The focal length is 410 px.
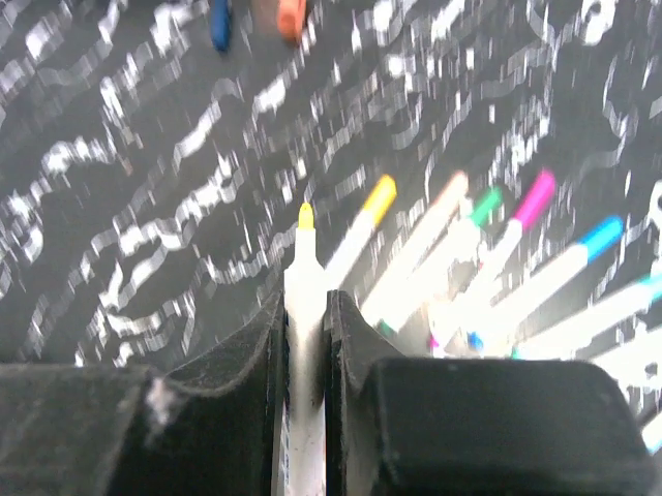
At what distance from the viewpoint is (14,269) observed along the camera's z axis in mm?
330

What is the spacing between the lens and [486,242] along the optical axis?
0.279 metres

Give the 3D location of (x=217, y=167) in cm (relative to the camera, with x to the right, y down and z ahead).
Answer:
(-9.0, -6.6, 31.9)

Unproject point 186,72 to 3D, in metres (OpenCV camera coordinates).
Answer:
(-0.122, -0.151, 0.340)

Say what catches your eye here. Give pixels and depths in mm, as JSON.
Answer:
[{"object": "white pen", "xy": [305, 264], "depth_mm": 138}]

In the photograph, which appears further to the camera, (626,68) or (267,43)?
(267,43)

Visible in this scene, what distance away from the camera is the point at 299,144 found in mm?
313

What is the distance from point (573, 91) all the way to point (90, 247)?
1.262ft

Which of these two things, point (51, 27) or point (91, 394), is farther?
point (51, 27)

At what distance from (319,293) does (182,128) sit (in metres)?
0.257

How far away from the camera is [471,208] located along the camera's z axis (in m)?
0.282

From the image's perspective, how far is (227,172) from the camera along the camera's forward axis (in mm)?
317

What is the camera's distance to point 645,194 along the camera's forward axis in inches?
10.59

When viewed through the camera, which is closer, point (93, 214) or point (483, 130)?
point (483, 130)

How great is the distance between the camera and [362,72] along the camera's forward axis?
0.316m

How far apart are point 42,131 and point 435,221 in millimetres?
341

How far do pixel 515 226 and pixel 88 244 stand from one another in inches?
12.68

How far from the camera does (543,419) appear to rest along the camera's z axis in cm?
3.2
